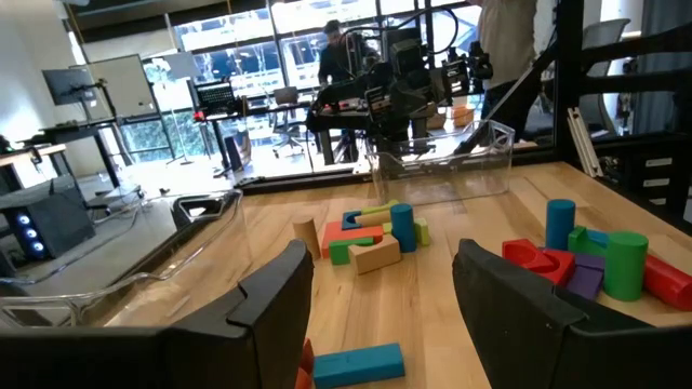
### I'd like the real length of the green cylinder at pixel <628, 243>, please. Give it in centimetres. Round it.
6 cm

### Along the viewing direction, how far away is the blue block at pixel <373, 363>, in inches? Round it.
11 in

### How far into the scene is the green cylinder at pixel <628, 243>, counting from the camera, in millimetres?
301 mm

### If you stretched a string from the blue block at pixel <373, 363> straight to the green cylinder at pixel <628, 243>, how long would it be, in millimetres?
242 mm

